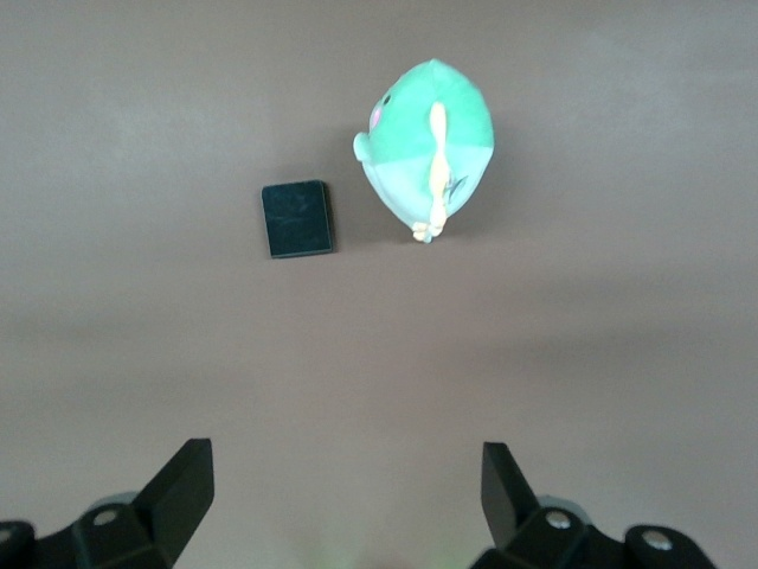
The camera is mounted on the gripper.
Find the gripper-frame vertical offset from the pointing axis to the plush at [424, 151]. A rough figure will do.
14 cm up
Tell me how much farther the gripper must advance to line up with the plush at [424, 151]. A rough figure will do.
Roughly 20 cm
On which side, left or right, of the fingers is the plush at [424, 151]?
Right
